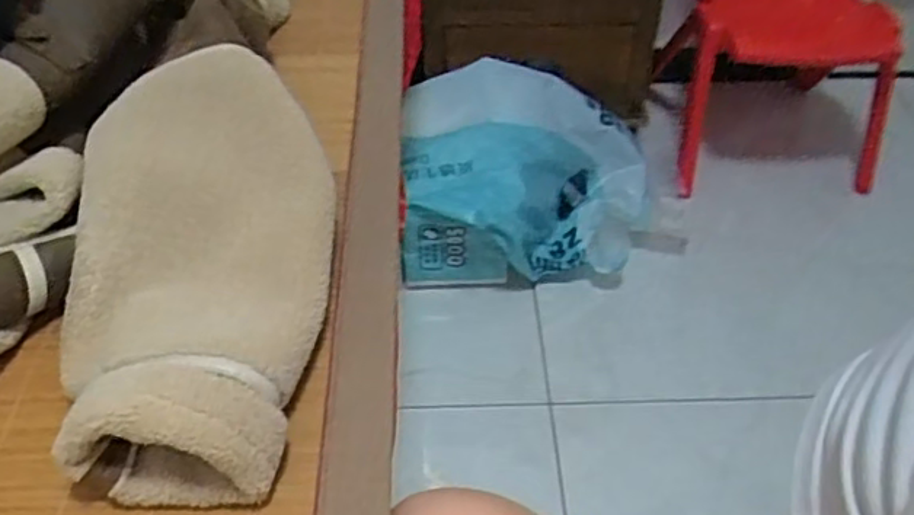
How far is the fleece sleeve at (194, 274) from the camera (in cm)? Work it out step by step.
Opposite edges: (233, 44), (177, 451)
Real span ≈ 29.7 cm
Apparent span = √((233 - 177)² + (451 - 44)²) = 411 px
Focal length ≈ 810 px
Depth = focal length × real span / apparent span = 810 × 29.7 / 411 = 58.5 cm
